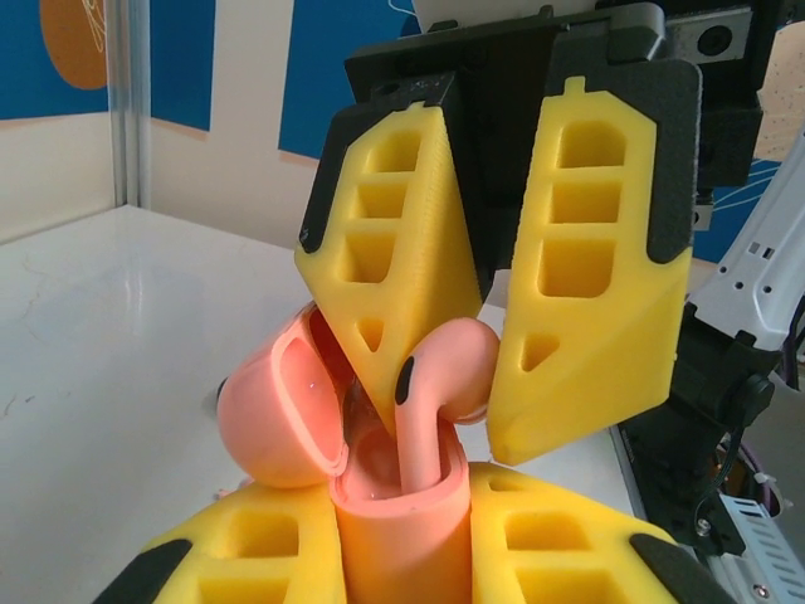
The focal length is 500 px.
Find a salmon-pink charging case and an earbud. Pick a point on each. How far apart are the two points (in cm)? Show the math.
Salmon-pink charging case: at (281, 427), depth ≈ 6.7 cm
Earbud: at (445, 376), depth ≈ 7.7 cm
Difference across the image ≈ 2.4 cm
Depth difference = 7.7 - 6.7 = 1.0 cm
Straight-line distance = sqrt(difference across the image^2 + depth difference^2) = sqrt(2.4^2 + 1.0^2) = 2.6 cm
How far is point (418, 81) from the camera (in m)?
0.111
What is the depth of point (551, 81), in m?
0.092
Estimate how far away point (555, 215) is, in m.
0.084
